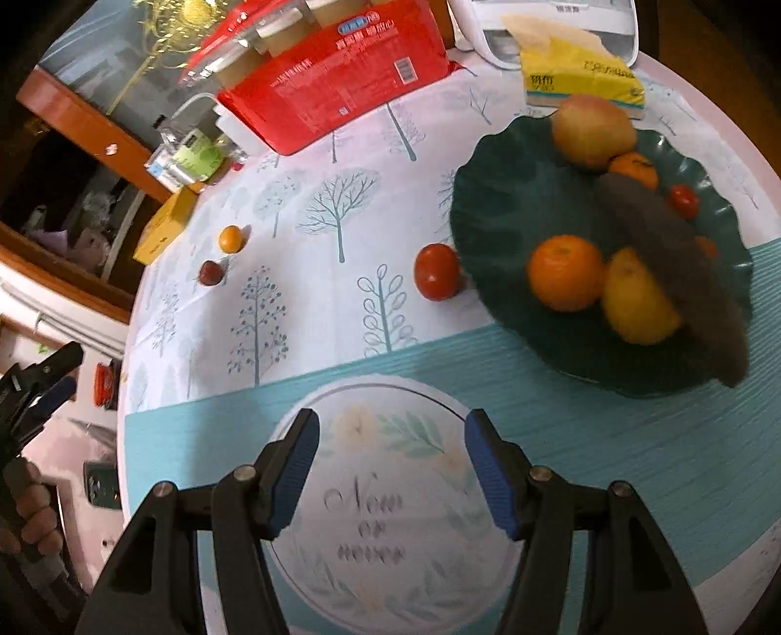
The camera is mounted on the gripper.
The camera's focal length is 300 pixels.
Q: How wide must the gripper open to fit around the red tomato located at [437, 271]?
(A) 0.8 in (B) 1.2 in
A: B
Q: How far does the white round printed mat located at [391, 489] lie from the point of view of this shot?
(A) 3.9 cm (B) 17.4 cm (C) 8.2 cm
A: B
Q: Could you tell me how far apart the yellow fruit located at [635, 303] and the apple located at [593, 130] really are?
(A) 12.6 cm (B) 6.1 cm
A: A
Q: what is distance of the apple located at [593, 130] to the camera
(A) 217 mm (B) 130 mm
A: B
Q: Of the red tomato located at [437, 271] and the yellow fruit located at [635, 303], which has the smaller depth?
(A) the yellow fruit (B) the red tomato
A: A
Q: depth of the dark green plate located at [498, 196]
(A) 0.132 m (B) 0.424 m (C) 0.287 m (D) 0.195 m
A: D
